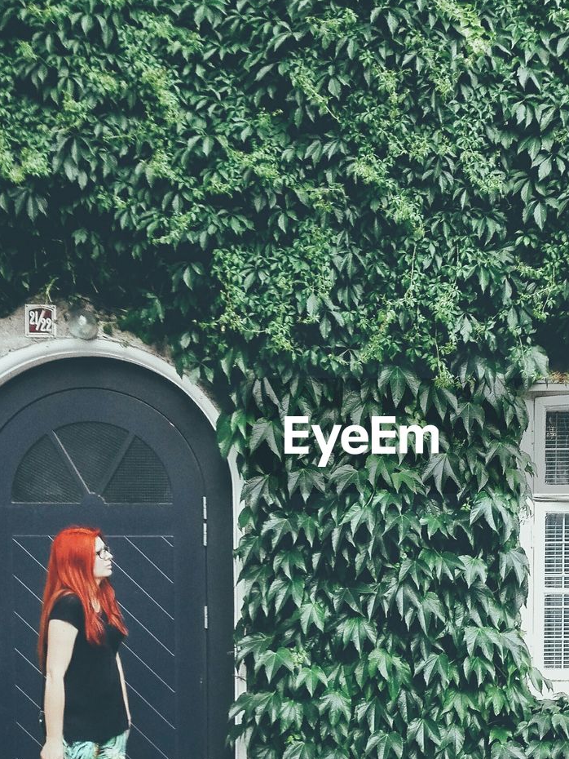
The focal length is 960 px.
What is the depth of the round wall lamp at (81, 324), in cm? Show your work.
Opposite edges: (83, 306), (83, 340)
Actual size ≈ 19.0 cm
Apparent size = 340 - 306 = 34 px
Depth = focal length × actual size / apparent size = 960 × 19.0 / 34 = 536.5 cm
